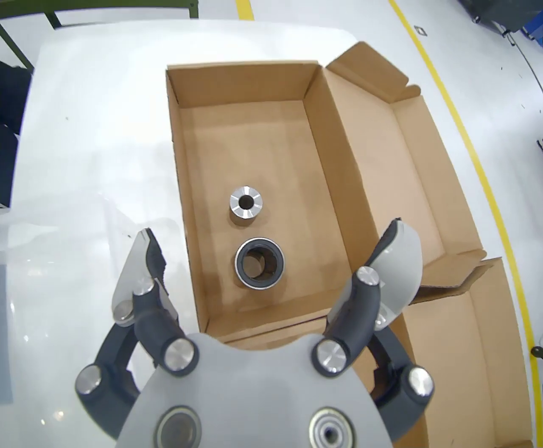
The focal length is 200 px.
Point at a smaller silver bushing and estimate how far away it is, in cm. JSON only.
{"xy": [246, 201], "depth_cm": 23.8}
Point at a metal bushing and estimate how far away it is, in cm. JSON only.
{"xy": [259, 260], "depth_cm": 26.2}
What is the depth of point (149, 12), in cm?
104.1
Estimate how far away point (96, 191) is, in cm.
26.2
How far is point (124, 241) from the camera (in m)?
0.253
